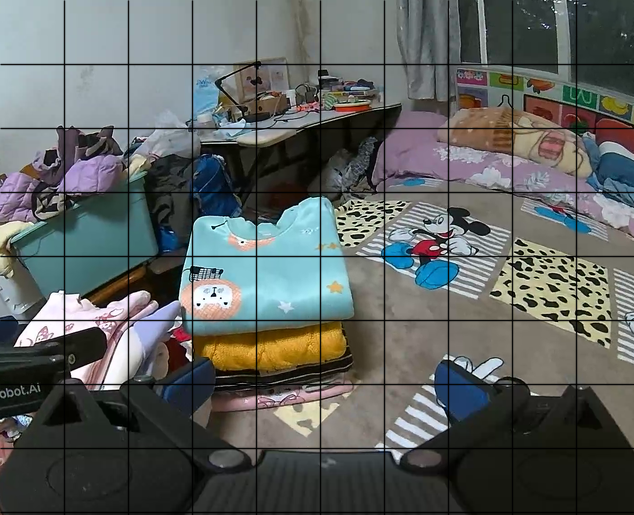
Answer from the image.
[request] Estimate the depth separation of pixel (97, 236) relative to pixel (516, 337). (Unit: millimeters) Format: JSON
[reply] {"value_mm": 376}
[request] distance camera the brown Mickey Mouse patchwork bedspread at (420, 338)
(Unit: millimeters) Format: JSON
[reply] {"value_mm": 533}
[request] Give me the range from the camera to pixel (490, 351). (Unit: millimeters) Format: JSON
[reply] {"value_mm": 482}
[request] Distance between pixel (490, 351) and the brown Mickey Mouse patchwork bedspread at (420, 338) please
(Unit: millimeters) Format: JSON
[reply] {"value_mm": 124}
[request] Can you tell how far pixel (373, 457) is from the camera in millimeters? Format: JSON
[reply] {"value_mm": 55}
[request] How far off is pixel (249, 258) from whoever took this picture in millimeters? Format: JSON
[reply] {"value_mm": 411}
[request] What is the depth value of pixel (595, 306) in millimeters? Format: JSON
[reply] {"value_mm": 513}
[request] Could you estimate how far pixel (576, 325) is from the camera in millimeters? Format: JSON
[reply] {"value_mm": 487}
